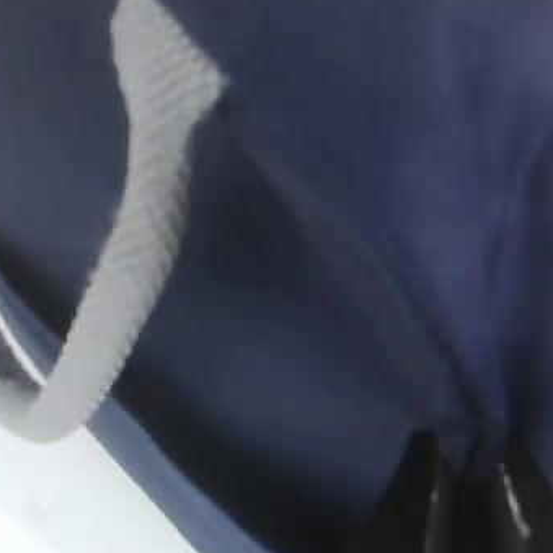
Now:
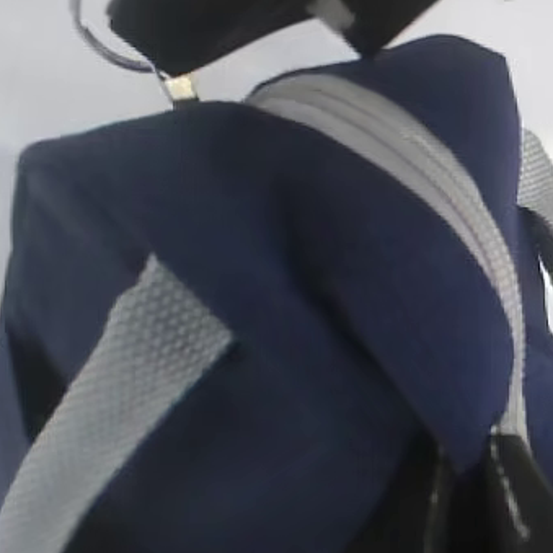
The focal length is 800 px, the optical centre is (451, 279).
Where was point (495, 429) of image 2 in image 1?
moved
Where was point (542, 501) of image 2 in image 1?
on the gripper
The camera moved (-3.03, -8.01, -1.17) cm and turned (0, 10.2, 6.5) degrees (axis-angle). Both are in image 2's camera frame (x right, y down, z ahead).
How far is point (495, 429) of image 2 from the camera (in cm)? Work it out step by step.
Match in image 1: it moved, so can't triangulate
Depth: about 11.2 cm
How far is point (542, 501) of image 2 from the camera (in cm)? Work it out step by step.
Match in image 1: it moves with the camera, so can't triangulate
Depth: about 9.4 cm
